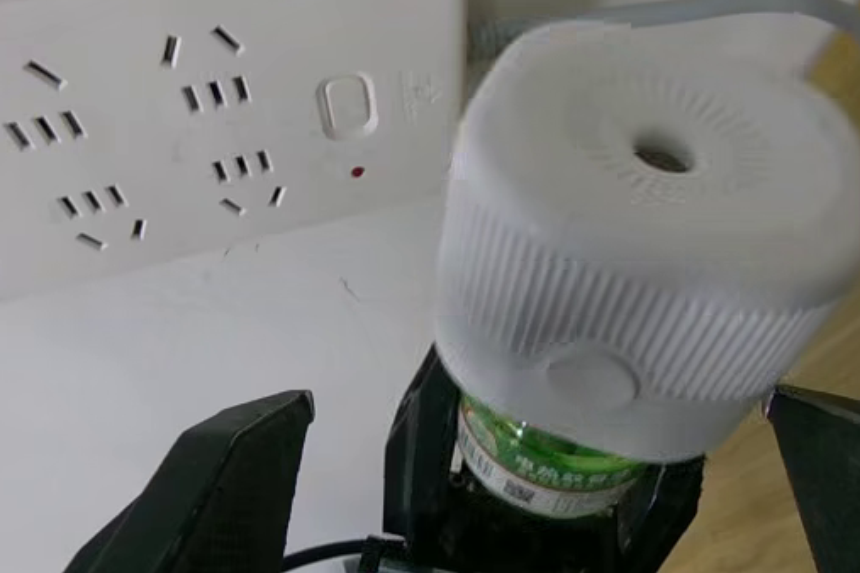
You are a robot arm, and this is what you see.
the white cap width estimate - 5 cm
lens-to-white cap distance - 7 cm
